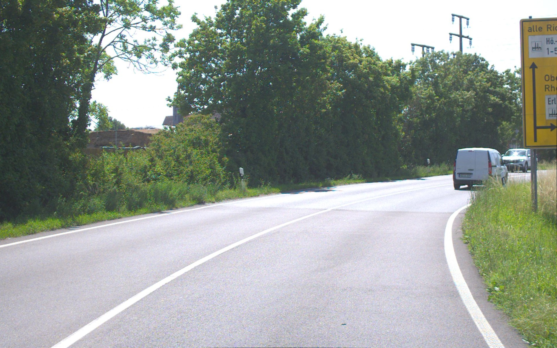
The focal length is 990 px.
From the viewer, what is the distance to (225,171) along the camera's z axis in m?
36.5

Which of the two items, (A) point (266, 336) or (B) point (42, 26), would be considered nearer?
(A) point (266, 336)

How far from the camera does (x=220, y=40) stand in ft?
138

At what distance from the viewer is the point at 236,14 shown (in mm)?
43481

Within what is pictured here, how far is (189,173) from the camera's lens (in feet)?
110

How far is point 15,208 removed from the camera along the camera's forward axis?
22247mm

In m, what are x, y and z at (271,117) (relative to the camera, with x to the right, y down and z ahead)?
(-0.24, -2.32, 43.21)

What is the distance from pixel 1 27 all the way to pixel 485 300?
1727cm

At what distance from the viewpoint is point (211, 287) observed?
11561 mm

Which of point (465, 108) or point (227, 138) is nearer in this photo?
point (227, 138)

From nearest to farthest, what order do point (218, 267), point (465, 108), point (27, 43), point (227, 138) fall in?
point (218, 267) → point (27, 43) → point (227, 138) → point (465, 108)

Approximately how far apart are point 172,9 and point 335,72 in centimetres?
1549

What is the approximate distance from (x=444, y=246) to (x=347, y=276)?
15.6 ft

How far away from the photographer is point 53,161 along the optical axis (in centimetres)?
2463

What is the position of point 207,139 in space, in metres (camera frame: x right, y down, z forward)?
(-2.55, -1.12, 36.61)

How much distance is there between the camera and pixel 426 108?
66.5 meters

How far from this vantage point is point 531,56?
21.1 meters

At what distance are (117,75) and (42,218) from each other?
12006mm

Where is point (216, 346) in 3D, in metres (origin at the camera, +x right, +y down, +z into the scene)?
(-0.49, 1.42, 8.05)

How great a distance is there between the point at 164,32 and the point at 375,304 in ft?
63.0

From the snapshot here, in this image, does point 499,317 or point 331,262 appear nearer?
point 499,317

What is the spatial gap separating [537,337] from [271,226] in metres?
12.9

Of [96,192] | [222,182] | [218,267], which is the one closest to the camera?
[218,267]
